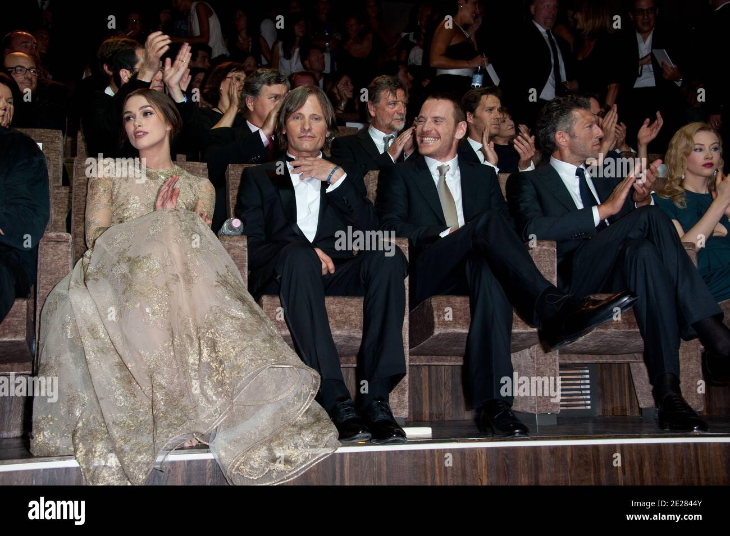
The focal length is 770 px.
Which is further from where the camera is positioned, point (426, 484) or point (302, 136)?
point (302, 136)

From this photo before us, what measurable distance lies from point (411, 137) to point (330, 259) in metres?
1.31

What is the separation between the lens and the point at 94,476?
1.63 m

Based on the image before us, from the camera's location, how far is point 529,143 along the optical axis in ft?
11.3

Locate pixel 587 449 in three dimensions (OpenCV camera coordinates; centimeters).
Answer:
(55, 45, 191)

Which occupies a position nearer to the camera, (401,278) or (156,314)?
(156,314)

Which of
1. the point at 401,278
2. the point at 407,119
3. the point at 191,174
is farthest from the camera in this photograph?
the point at 407,119

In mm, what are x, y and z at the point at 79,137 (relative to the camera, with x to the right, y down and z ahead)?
(-1209, -551, 3252)

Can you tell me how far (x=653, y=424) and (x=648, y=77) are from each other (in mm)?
2770

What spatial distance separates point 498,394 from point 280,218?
34.1 inches

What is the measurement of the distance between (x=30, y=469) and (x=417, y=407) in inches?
52.4

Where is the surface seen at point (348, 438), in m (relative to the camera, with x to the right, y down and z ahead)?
(-0.04, 0.41, 1.83)

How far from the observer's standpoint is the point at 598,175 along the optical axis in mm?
2826

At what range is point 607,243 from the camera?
2408 mm

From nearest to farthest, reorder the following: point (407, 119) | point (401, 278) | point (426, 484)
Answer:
point (426, 484) < point (401, 278) < point (407, 119)

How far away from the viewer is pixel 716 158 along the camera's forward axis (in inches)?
115

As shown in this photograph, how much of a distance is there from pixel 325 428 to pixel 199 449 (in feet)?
0.95

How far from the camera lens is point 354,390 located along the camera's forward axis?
2555mm

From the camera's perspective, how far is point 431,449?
1.83 meters

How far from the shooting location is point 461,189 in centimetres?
264

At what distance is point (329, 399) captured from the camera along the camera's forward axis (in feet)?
6.31

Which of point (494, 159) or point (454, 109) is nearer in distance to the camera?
point (454, 109)

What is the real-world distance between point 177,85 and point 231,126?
0.42 meters
